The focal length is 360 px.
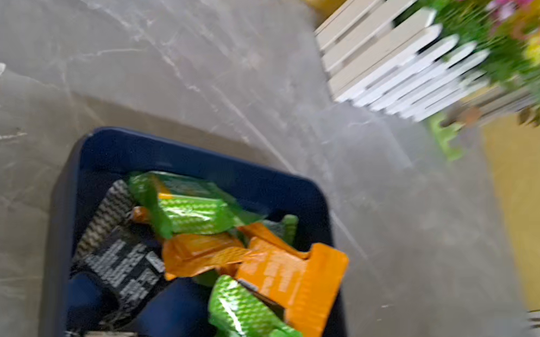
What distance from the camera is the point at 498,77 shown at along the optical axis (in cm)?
46.1

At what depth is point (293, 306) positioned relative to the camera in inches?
9.49

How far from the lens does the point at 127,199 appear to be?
8.47 inches

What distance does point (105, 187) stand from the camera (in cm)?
21.9

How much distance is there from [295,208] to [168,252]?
0.397 ft

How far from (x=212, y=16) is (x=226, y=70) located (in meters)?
0.055

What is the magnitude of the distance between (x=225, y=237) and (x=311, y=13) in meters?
0.352

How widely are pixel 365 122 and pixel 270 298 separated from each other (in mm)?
308

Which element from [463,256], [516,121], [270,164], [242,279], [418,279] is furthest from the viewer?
[516,121]

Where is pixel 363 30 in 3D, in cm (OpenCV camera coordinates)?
(9.6, -13.6, 43.4)

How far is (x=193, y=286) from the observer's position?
0.805 ft

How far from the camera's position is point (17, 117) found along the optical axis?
20.9 centimetres

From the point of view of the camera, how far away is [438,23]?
392 mm

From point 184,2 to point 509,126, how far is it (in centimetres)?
67.8

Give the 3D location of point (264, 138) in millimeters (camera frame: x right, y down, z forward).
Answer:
(-8, -25, 353)

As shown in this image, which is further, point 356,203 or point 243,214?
point 356,203

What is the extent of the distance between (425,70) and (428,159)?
0.154m

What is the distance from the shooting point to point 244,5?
40.7cm

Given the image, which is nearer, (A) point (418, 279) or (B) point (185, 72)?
(B) point (185, 72)

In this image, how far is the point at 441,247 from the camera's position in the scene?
0.506 metres

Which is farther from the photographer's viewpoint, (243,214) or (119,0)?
(119,0)

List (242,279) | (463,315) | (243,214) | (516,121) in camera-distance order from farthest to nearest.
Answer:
(516,121)
(463,315)
(243,214)
(242,279)

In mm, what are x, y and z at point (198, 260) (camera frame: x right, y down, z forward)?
(-43, 52, 209)
